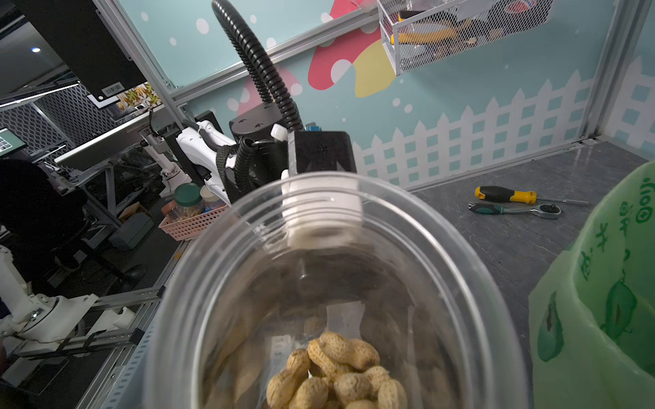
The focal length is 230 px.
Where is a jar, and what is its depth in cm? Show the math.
Position in the image: (187, 192)
Edges: (184, 183), (192, 216)
Size in pixels = √((192 − 184)² + (216 − 183)²) = 34 px
Physical size ≈ 10.6 cm
Distance = focal length × physical size / size in pixels = 230 × 10.6 / 34 = 71.7 cm
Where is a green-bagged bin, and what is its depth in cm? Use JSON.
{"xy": [592, 299], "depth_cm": 16.3}
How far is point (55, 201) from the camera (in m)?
1.804
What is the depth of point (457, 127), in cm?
63.0
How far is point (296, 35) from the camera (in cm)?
51.6
